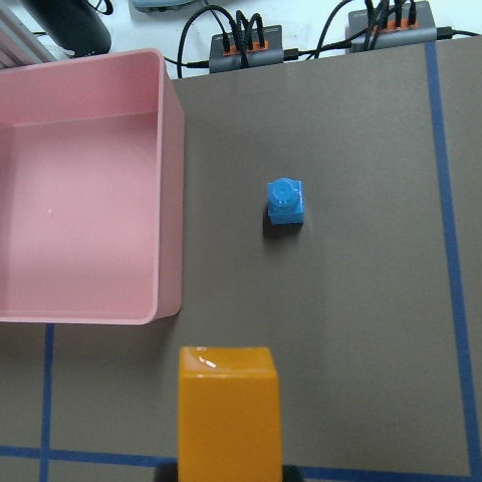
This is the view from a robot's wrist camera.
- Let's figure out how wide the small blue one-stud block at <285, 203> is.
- About 3.3 centimetres
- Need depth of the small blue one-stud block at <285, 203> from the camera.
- About 40.8 centimetres
